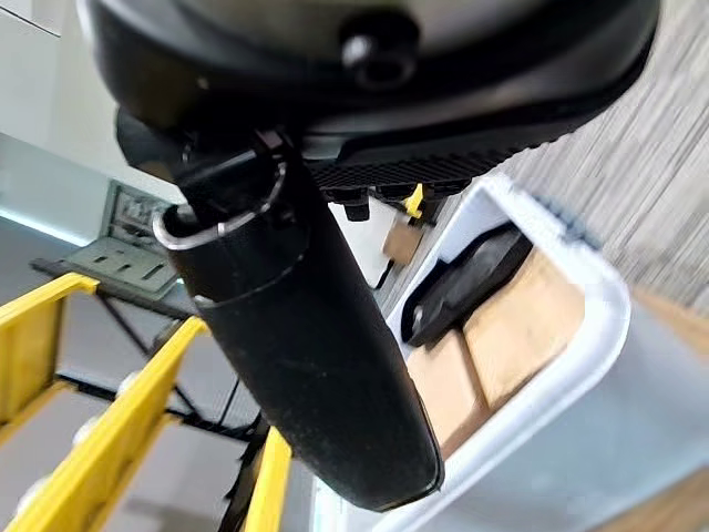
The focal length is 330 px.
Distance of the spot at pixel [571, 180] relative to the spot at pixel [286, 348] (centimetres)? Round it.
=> Somewhere around 120 centimetres.
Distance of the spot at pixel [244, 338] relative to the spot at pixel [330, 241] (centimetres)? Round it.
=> Somewhere around 3 centimetres.
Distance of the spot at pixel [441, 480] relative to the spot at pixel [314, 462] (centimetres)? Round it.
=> Somewhere around 5 centimetres.
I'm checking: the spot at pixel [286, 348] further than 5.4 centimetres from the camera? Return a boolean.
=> True
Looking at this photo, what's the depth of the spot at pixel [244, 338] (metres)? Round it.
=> Roughly 0.07 metres.
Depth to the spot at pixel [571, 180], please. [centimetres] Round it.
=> 102 centimetres or so.
